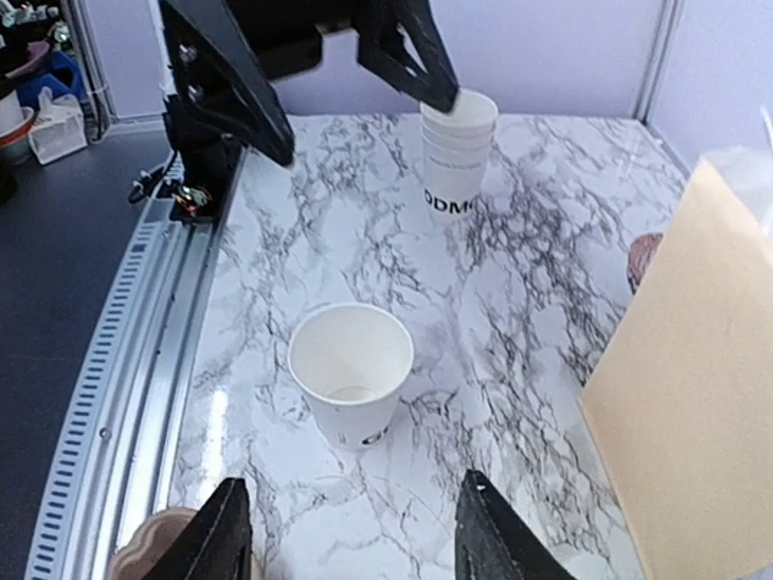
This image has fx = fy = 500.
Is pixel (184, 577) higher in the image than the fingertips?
no

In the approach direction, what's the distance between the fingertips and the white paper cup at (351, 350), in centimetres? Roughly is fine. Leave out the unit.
26

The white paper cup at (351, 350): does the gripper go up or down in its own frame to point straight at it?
down

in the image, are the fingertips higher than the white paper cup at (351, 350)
no

